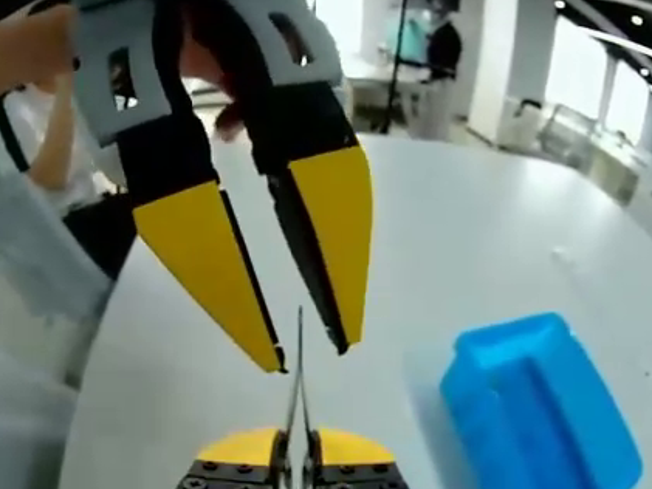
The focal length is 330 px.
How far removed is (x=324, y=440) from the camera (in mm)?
91

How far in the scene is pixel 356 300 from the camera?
97 mm

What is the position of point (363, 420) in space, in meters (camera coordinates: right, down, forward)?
(0.030, 0.128, 0.213)

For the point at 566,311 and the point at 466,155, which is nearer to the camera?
the point at 566,311

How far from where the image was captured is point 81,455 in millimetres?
149

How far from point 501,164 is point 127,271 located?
0.796 metres

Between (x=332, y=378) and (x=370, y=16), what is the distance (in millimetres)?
3548

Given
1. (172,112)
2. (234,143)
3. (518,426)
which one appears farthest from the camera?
(234,143)

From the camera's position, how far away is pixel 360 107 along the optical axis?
229.4 cm

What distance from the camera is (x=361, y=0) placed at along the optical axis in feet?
8.676

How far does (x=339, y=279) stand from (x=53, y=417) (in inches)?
10.55

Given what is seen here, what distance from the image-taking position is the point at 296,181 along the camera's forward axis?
0.288ft

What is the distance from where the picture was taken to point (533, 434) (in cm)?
19.5

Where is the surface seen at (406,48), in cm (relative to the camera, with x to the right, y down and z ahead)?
(46.0, -107.3, 151.4)

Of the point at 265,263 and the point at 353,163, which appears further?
the point at 265,263

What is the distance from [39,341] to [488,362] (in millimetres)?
401

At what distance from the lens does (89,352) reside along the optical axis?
22.7cm

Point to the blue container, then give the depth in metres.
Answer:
(539, 437), 0.192 metres
